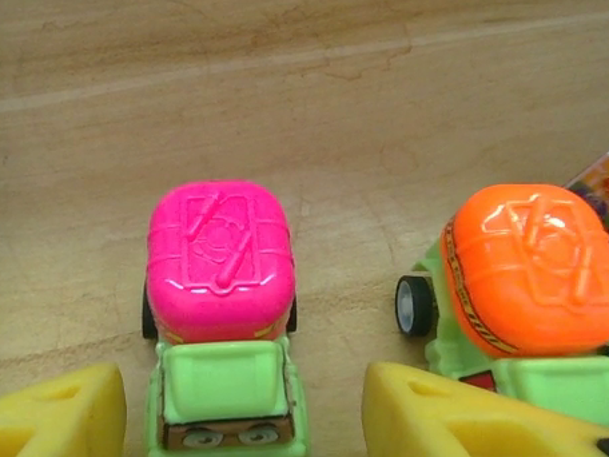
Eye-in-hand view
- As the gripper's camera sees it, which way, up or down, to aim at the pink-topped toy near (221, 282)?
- Up.
